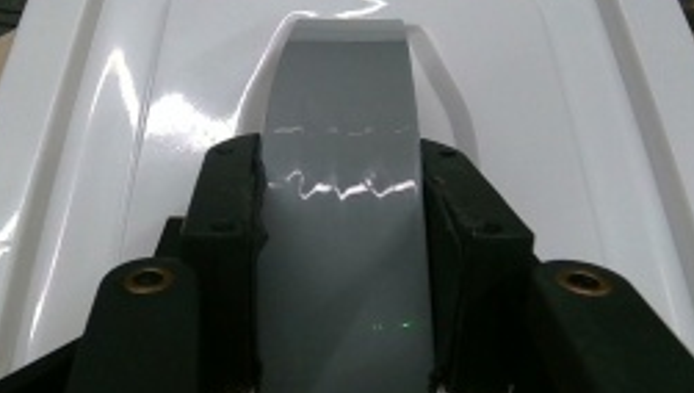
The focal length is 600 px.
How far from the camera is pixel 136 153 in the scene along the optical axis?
13.0 centimetres

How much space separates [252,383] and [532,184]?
0.079 metres

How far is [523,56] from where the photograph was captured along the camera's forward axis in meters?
0.160

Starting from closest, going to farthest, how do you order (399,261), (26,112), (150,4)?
(399,261)
(26,112)
(150,4)

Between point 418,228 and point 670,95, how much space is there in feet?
0.289

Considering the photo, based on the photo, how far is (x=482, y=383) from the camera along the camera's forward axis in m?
0.084

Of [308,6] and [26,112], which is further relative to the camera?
[308,6]

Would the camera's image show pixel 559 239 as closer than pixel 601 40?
Yes

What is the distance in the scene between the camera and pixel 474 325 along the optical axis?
8.1cm

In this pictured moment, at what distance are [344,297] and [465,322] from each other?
0.016m

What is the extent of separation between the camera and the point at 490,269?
0.256 ft

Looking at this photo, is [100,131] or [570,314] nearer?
[570,314]

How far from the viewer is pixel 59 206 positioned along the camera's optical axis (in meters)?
0.116

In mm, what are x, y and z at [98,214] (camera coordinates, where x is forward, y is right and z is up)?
(118, -51, -4)

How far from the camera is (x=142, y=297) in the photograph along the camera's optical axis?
0.219ft

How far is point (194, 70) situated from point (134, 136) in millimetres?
26

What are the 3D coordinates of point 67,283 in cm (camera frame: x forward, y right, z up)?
(10.7, -5.2, -1.6)

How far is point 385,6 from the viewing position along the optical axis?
163mm

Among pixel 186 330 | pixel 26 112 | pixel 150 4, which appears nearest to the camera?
pixel 186 330

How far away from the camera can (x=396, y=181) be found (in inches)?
3.60

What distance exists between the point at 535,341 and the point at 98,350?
4.9 centimetres

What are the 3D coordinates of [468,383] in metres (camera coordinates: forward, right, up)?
(0.084, 0.016, -0.025)

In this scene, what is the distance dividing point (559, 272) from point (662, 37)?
0.359ft
